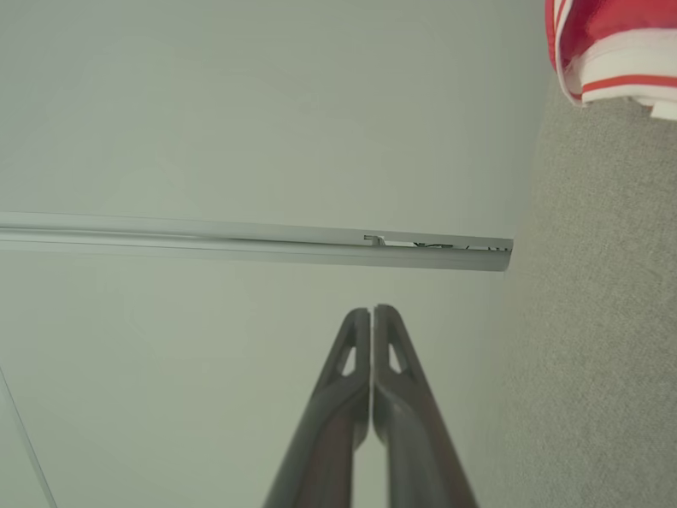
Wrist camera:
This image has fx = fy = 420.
- Looking at this photo, would you say the spot at pixel (203,338) is nearer to the camera than the spot at pixel (569,131)? Answer yes or no.
- no
- How far away does the spot at pixel (616,446) sit from the point where this was shot in metres?
- The spot at pixel (616,446) sits about 0.198 m away.
- camera to the spot at pixel (330,262) distance pls
Use metres.
- About 0.772 m from the camera.
- Judging from the image, how far is the spot at pixel (203,338) from the spot at pixel (229,305) in metres?
- 0.098 m
- How much distance lies between the spot at pixel (330,262) and the spot at pixel (616,446), point to point in metres?
- Just about 0.601 m.
- Give me the depth of the spot at pixel (229,305). Use metres.
- 0.822 m, roughly.
- Please report the distance between the lens and the spot at pixel (414,269). Use metres.
- I'd say 0.765 m.
